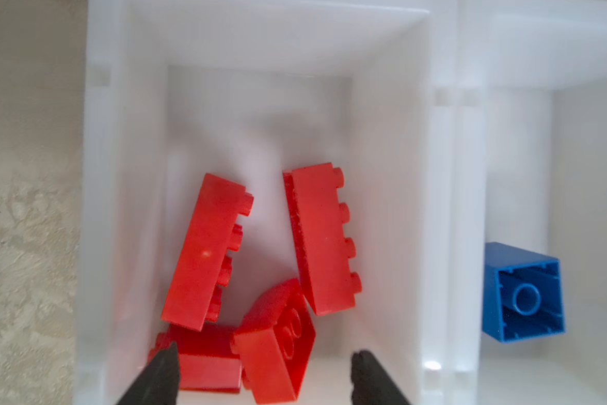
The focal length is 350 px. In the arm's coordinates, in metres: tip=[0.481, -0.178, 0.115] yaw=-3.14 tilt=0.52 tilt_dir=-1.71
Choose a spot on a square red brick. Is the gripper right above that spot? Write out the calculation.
Square red brick: at (274, 357)
Going straight down, the gripper lands at: (251, 286)
Error right in the picture ~ 0.008 m
Error up in the picture ~ -0.018 m
Picture right, in the arm's axes = (cos(yaw), sin(yaw)) = (cos(-3.14), sin(-3.14)) = (-1.000, -0.002)
Picture up, in the arm's axes = (-sin(yaw), cos(yaw)) = (0.002, -1.000)
Move = error right * picture right + error up * picture up = 0.008 * (-1.000, -0.002) + (-0.018) * (0.002, -1.000) = (-0.008, 0.018) m
Goal = tip + move = (0.481, -0.178) + (-0.008, 0.018) = (0.473, -0.160) m
Distance to move = sqrt((-0.008)**2 + 0.018**2) = 0.01970 m
Lined up (within 0.02 m)? 0.01970 < 0.02, so yes
